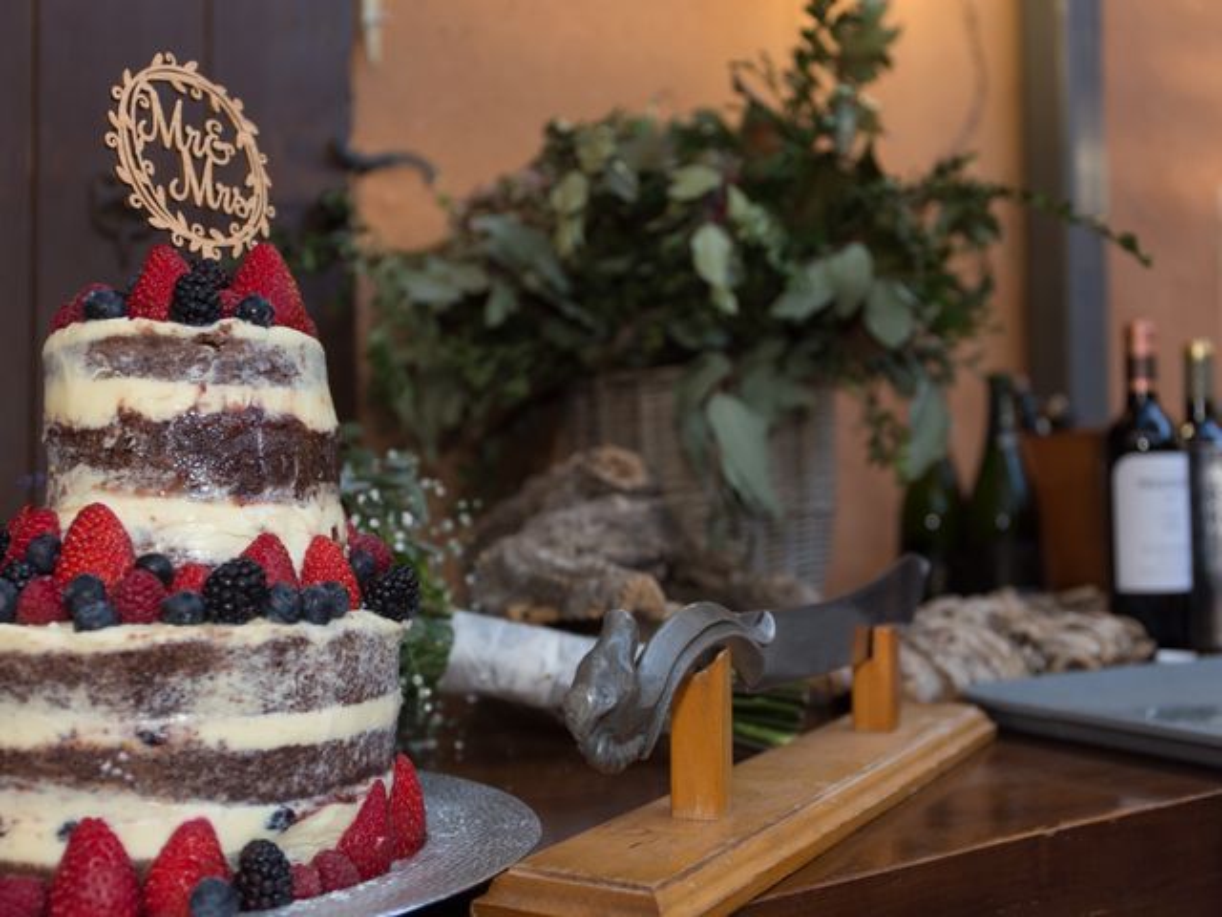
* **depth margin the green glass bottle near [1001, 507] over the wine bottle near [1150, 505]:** 0.43 m
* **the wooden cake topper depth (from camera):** 1.47 m
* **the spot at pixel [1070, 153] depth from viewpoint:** 2.88 m
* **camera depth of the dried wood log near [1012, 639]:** 2.04 m
